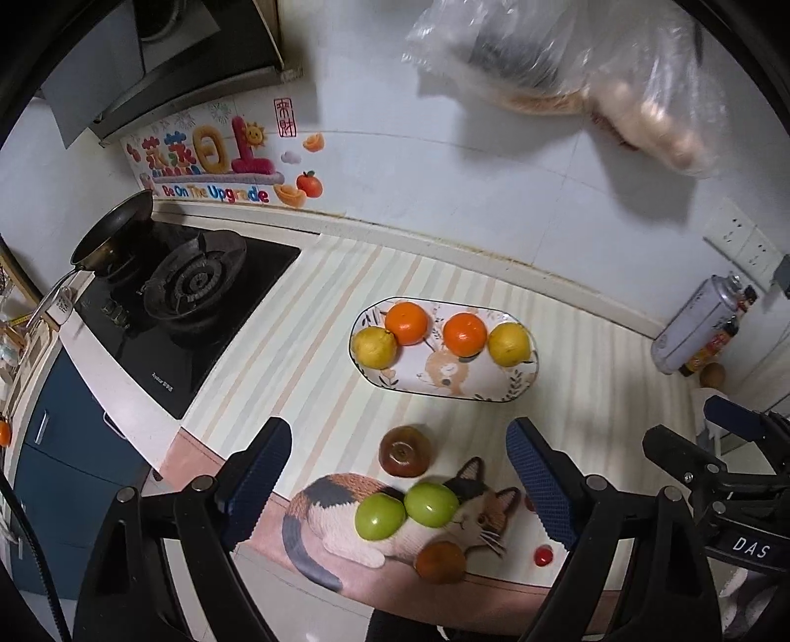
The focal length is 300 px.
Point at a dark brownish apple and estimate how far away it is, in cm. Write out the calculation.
Location: (405, 450)
Edge pixels: (378, 452), (434, 452)
Size in the image = 434 - 378 = 56 px
Real size ~ 6.5 cm
Distance from the camera = focal length * real size / size in the image = 300 * 6.5 / 56 = 34.8 cm
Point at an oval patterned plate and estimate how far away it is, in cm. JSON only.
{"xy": [473, 388], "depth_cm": 40.9}
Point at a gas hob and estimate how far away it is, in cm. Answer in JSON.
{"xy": [193, 292], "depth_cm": 50.0}
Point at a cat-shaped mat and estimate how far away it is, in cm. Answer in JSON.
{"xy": [345, 538], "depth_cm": 30.7}
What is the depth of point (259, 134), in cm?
44.9
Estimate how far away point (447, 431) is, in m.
0.387
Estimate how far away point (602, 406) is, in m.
0.397
